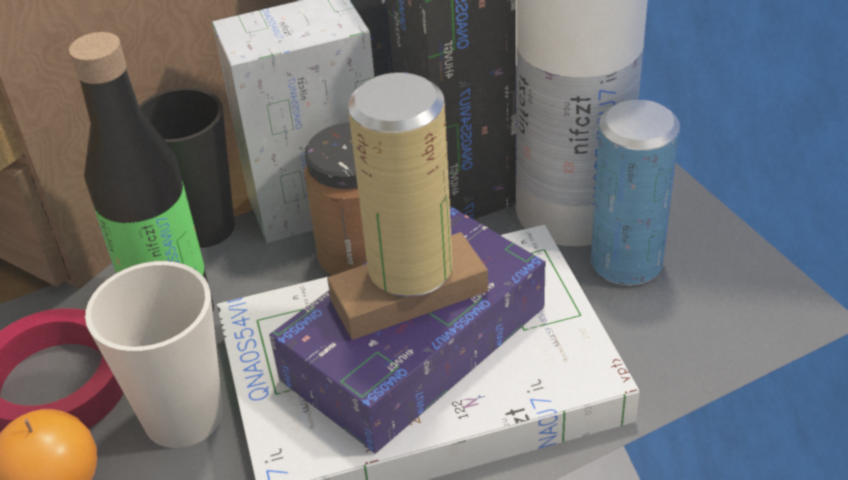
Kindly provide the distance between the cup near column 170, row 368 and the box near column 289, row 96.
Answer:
0.23 meters.
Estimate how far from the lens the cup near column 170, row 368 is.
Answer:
0.68 meters.
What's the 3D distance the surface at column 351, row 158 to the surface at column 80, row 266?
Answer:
0.23 meters.
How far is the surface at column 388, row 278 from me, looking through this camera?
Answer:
0.68 meters.
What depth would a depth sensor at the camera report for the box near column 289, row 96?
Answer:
0.80 meters.
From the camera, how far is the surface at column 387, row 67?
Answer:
0.91 meters.
